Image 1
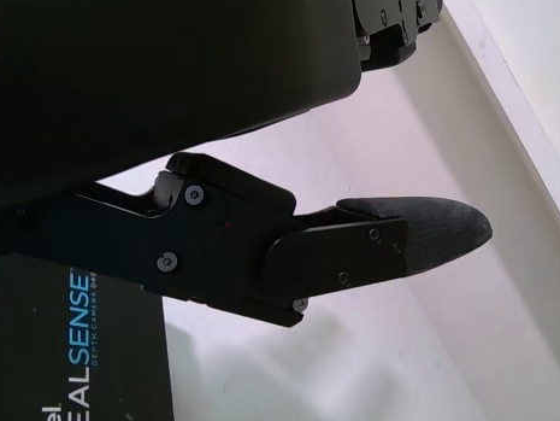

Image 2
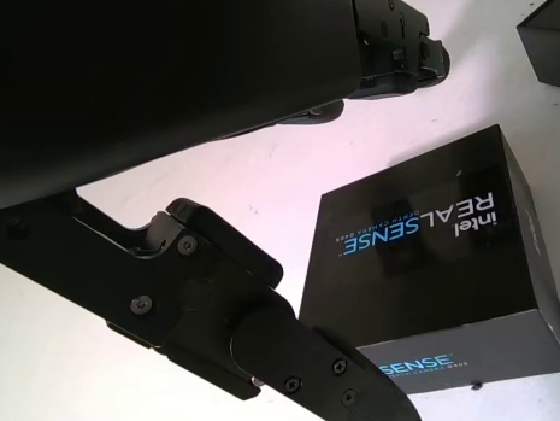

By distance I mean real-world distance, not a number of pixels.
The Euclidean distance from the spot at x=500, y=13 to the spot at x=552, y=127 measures 97 millimetres.
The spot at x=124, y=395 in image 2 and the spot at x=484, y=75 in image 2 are 266 millimetres apart.
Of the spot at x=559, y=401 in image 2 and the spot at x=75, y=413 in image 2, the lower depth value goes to the spot at x=559, y=401 in image 2.
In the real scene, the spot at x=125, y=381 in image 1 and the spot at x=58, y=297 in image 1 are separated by 35 millimetres, point to point.
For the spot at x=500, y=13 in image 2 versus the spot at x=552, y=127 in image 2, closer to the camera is the spot at x=552, y=127 in image 2.
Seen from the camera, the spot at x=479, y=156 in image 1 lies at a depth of 534 millimetres.
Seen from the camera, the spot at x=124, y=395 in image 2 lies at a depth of 276 millimetres.
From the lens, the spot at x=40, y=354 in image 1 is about 139 millimetres away.
